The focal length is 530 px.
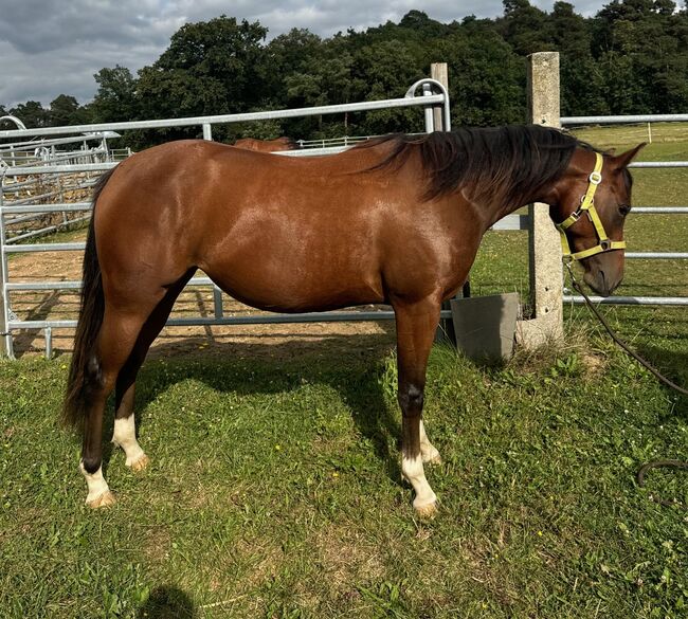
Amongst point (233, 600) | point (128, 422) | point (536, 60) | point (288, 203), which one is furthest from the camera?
point (536, 60)

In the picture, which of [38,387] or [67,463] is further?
[38,387]

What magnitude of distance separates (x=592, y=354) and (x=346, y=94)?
5083cm

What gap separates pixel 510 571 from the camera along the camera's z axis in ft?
7.61

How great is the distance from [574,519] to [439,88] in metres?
3.12

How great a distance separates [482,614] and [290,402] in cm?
200

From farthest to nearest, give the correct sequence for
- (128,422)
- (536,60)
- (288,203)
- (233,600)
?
(536,60), (128,422), (288,203), (233,600)

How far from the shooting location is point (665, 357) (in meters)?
3.93

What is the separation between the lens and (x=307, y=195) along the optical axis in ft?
8.98

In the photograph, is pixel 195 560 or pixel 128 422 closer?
pixel 195 560

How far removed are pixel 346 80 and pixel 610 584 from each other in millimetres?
52675

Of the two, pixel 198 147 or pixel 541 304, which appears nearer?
pixel 198 147

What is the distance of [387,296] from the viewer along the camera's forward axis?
9.17 ft

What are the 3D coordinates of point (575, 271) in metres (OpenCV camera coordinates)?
(2.19, -0.36, 5.03)

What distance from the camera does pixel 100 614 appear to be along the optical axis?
7.17 ft

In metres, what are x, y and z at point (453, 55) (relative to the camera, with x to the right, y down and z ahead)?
(11.25, -26.09, 54.47)

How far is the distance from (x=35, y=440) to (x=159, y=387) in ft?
2.97

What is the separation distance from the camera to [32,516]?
2.79 m

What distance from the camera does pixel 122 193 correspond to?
110 inches

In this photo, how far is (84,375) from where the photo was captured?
3.06 m

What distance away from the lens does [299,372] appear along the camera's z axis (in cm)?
428

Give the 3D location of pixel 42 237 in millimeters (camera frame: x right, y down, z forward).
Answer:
(-6524, -1559, 11492)

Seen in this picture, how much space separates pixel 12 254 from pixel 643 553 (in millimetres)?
10772
